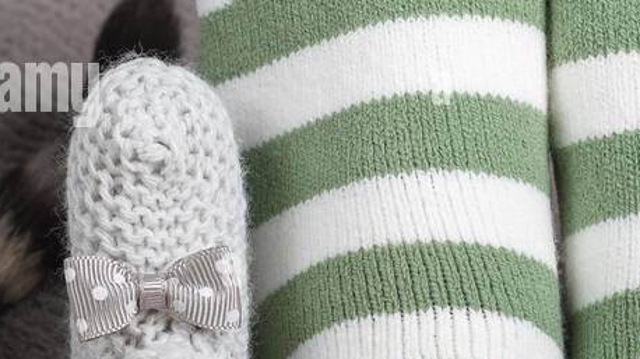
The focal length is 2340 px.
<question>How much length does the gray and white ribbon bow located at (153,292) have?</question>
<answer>approximately 4.3 cm</answer>
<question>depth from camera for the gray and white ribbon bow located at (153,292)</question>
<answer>approximately 56.8 cm</answer>
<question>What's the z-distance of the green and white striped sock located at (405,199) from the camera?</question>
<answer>approximately 63.0 cm</answer>
